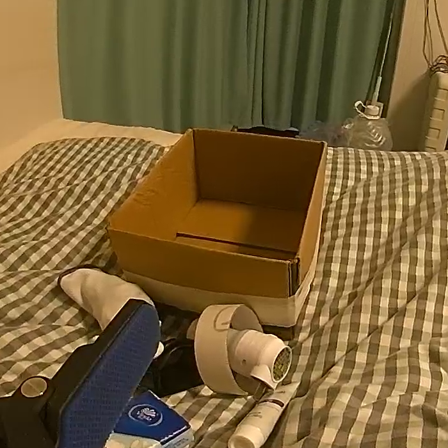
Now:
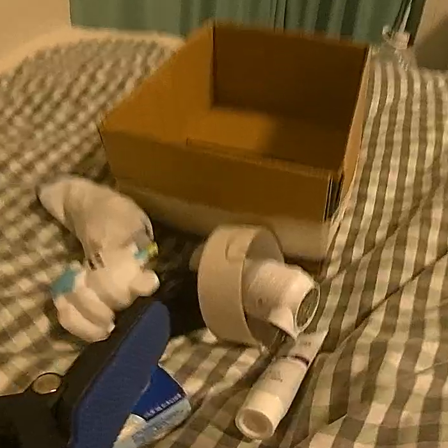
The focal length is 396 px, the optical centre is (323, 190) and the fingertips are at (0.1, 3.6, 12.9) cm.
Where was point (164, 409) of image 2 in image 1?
[174, 436]
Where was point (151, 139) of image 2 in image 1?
[148, 238]
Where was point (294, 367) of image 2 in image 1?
[272, 408]
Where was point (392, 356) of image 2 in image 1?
[342, 396]
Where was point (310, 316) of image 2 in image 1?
[285, 372]
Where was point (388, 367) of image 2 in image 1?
[338, 404]
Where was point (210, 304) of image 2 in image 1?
[205, 365]
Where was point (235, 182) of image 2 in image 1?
[216, 270]
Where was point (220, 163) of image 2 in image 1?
[203, 256]
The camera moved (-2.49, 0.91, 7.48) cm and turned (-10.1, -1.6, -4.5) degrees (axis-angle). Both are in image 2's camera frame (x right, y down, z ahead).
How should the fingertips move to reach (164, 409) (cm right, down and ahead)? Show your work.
Match in image 1: (174, 436)
Lens distortion: too large to triangulate
Estimated depth ≈ 15.5 cm
Right of the camera ≈ -7.5 cm
Down from the camera ≈ 10.3 cm
From the fingertips = (right, down, depth) − fingertips = (-7.5, 10.3, 15.5) − (0.1, 3.6, 12.9) = (-7.6, 6.7, 2.6) cm
Would the fingertips close on that exact spot? no
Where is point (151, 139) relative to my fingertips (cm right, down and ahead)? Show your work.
Match in image 1: (148, 238)
Lens distortion: too large to triangulate
Estimated depth ≈ 24.8 cm
Right of the camera ≈ -11.6 cm
Down from the camera ≈ -3.4 cm
From the fingertips = (right, down, depth) − fingertips = (-11.6, -3.4, 24.8) − (0.1, 3.6, 12.9) = (-11.7, -7.0, 11.9) cm
Would the fingertips close on that exact spot? no
